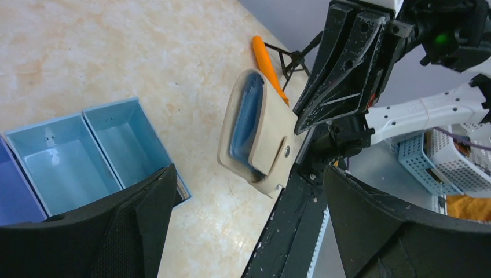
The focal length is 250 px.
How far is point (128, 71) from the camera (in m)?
0.45
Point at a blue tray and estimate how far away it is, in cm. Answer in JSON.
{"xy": [69, 173], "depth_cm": 34.1}
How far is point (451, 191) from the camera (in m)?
0.79
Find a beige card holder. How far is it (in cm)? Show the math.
Location: (271, 158)
Endpoints: (249, 182), (271, 85)
Span in pixels = √((271 - 249)² + (182 - 85)²) = 99 px
True span ≈ 7.4 cm
Depth = focal length · true span / span in pixels = 250 · 7.4 / 99 = 18.7 cm
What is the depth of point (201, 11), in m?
0.62
